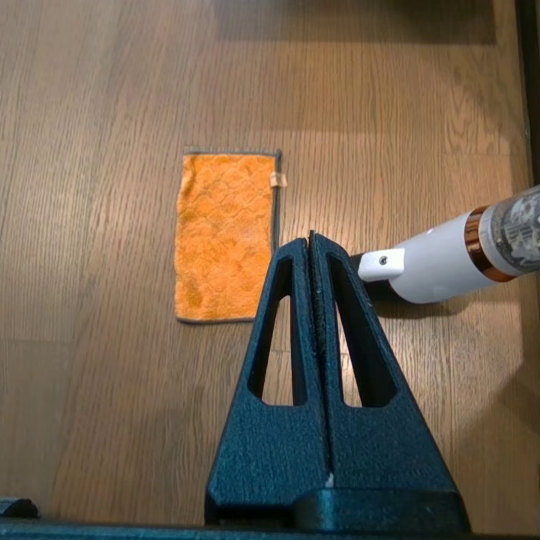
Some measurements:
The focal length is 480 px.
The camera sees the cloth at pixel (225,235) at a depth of 67.2 centimeters.
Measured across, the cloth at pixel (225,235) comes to 14.4 centimeters.
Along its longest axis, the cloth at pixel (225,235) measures 24.6 centimeters.
